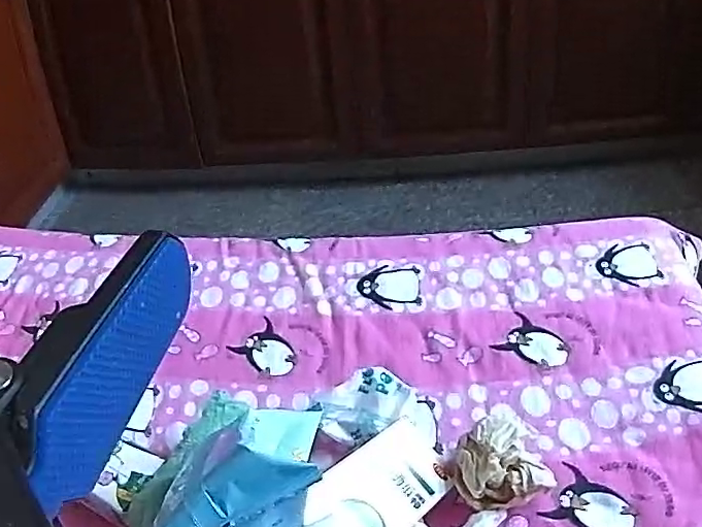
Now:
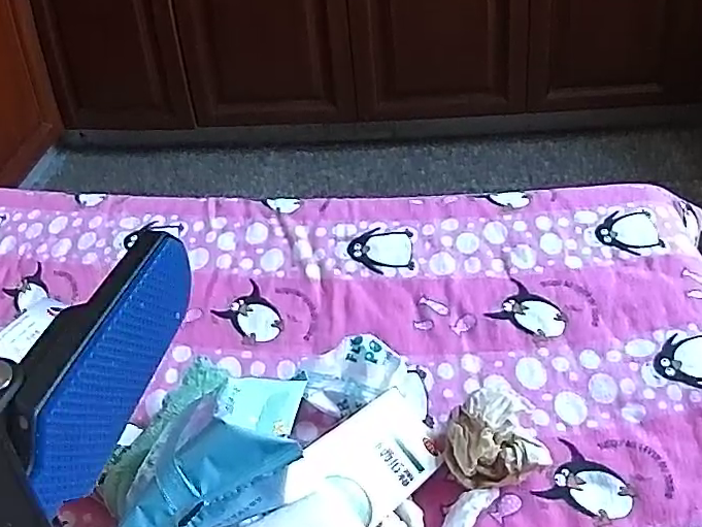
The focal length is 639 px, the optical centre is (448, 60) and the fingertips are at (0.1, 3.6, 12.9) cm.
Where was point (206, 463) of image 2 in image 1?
[231, 486]
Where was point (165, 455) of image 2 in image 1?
[191, 481]
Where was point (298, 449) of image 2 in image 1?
[318, 472]
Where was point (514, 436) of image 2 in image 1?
[520, 460]
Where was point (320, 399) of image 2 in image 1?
[334, 429]
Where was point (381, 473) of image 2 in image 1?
[395, 497]
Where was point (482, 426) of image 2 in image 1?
[489, 451]
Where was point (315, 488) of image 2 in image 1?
[332, 510]
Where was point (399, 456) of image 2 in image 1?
[411, 481]
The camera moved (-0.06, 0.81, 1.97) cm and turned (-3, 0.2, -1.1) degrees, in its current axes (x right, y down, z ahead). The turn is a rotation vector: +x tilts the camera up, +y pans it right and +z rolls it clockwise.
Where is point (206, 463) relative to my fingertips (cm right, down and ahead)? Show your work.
Same point in image 1: (231, 486)
Lens distortion: too large to triangulate
Estimated depth ~ 18.0 cm
Right of the camera ~ -8.5 cm
Down from the camera ~ 14.2 cm
Offset = (right, down, depth) - fingertips = (-8.5, 14.2, 18.0) - (0.1, 3.6, 12.9) = (-8.6, 10.6, 5.1) cm
Between the fingers? no
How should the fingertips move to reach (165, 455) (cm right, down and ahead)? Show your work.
Same point in image 1: (191, 481)
Lens distortion: too large to triangulate
Estimated depth ~ 18.9 cm
Right of the camera ~ -10.6 cm
Down from the camera ~ 14.8 cm
Offset = (right, down, depth) - fingertips = (-10.6, 14.8, 18.9) - (0.1, 3.6, 12.9) = (-10.7, 11.2, 6.0) cm
Between the fingers? no
